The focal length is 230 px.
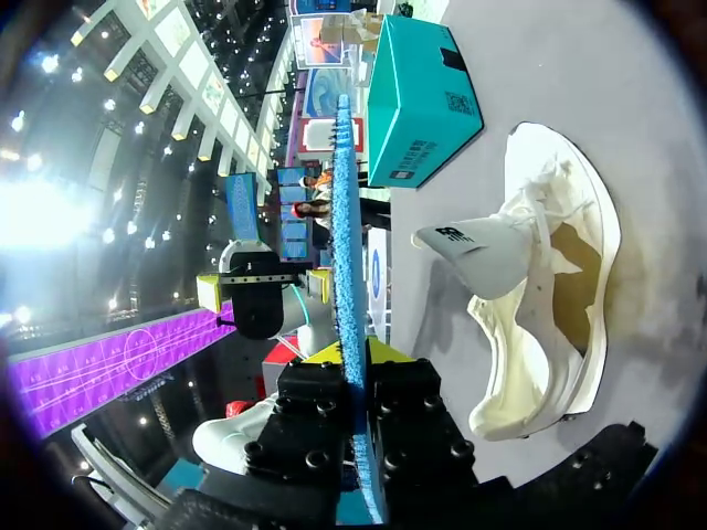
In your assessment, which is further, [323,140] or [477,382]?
[323,140]

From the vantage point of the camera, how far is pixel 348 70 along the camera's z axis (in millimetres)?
5810

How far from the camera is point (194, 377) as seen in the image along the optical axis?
16.041 feet

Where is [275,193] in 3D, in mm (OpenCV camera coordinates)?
(-2755, -1994, 7282)

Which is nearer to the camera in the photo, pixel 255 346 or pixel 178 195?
pixel 178 195

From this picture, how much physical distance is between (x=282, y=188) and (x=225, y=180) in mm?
1997

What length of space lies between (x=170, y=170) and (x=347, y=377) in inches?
266.75

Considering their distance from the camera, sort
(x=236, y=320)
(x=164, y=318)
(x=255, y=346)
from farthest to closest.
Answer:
(x=255, y=346)
(x=164, y=318)
(x=236, y=320)

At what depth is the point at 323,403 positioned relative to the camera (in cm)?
6.6

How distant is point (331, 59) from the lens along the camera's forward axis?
544.6cm

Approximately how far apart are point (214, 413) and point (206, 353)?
216.0 centimetres

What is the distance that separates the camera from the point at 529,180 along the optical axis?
0.14m

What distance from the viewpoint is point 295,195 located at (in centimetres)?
720.0

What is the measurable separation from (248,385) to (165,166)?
22.515 ft

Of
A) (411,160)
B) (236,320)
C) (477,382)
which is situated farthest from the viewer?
(411,160)

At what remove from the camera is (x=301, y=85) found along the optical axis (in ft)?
22.92

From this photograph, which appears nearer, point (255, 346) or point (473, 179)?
point (473, 179)

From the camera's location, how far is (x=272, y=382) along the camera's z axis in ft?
14.67

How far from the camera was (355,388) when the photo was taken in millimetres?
76

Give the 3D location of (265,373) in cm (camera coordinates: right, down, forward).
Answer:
(-209.7, 270.9, 450.1)

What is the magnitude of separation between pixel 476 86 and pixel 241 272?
0.45 m

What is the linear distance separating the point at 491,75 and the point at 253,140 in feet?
28.53

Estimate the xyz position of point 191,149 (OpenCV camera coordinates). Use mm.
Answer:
(-4704, -2938, 4889)
